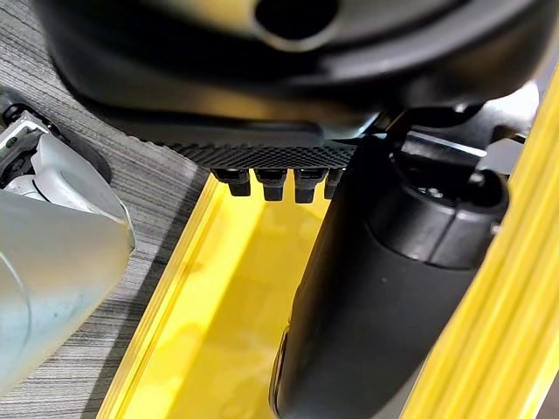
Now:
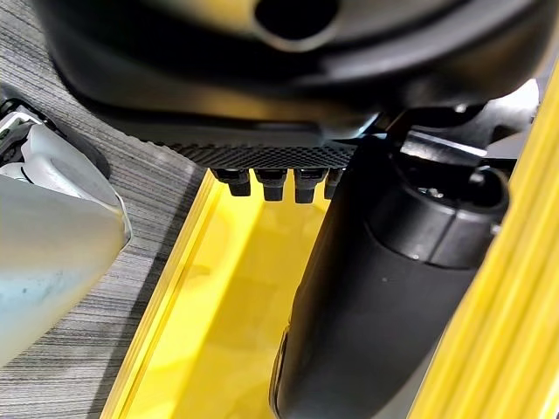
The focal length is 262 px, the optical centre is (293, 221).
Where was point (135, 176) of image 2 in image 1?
[136, 180]
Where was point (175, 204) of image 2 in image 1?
[175, 208]
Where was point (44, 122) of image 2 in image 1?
[49, 128]
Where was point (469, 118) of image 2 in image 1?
on the gripper
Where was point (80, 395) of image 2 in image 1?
[75, 395]
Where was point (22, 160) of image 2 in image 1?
[32, 171]
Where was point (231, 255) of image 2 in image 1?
[229, 261]
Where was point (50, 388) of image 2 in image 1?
[46, 388]
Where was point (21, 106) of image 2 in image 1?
[26, 112]
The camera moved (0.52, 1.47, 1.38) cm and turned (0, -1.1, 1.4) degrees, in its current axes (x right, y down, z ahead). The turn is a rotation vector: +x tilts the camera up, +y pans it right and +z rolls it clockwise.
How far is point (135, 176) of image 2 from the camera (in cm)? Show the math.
In image 1: (136, 180)
Lens distortion: small
With the camera's turn undone = (136, 180) rotated by (0, 1.1, -1.4) degrees = (142, 184)
Parallax in y = 184 - 176 = 8 px, too small to triangulate
Estimated depth: about 51.4 cm
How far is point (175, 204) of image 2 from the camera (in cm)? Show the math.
In image 1: (175, 208)
Lens distortion: small
With the camera's turn undone = (175, 208) rotated by (0, 1.1, -1.4) degrees = (181, 211)
Parallax in y = 211 - 204 = 7 px, too small to triangulate
Estimated depth: about 57.4 cm
